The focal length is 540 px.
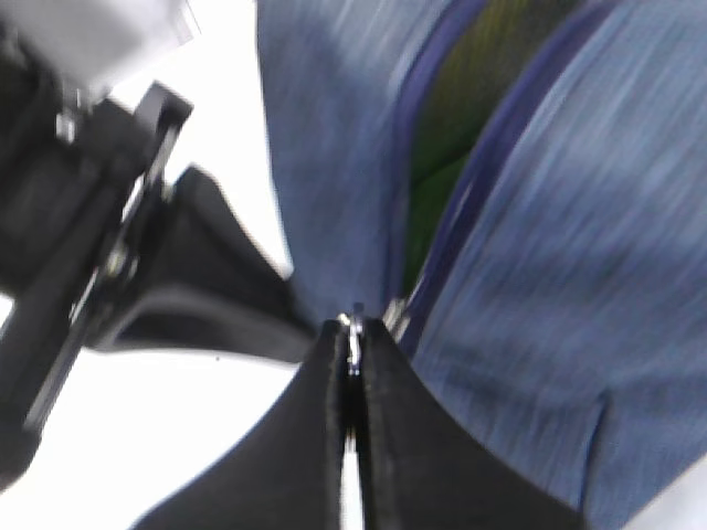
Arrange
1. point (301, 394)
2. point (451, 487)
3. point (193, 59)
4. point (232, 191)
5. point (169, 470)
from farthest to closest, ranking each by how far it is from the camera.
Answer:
point (193, 59), point (232, 191), point (169, 470), point (301, 394), point (451, 487)

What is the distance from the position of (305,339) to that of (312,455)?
113mm

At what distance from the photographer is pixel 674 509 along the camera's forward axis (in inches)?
7.83

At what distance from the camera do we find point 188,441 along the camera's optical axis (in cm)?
27.6

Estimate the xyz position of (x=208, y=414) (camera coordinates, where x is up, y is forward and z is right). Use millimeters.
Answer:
(-88, 283, -77)

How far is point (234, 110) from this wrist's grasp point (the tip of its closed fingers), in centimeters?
45.2

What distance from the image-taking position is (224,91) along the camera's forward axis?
56.7cm

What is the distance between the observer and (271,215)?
39.2 centimetres

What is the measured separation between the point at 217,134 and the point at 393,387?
45.3cm

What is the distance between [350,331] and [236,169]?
0.363 meters

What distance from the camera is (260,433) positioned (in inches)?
3.01

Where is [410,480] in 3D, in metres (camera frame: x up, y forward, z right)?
(-0.028, 0.065, 0.006)

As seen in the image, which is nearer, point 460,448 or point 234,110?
point 460,448

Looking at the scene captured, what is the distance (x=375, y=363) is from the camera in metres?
0.096

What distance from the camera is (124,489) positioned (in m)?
0.266

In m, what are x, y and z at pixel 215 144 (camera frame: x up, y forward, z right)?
(0.091, 0.491, -0.126)

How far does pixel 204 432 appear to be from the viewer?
276mm

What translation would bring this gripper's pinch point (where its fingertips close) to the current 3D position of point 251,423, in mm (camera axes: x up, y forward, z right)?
(-64, 151, -51)

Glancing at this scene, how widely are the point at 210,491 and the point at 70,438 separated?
0.928ft

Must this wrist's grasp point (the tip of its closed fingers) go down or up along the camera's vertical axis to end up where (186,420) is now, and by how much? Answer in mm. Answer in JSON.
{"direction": "down", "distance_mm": 66}

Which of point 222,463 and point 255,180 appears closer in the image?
point 222,463

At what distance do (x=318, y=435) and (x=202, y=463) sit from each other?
0.708 ft

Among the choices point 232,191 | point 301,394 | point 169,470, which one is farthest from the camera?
point 232,191

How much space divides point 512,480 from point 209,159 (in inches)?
17.55

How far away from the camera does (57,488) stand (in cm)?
27.6

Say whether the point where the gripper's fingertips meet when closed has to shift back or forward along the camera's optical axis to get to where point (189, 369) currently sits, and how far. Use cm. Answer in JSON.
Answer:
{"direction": "forward", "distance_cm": 18.8}

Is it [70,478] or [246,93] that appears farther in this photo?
[246,93]
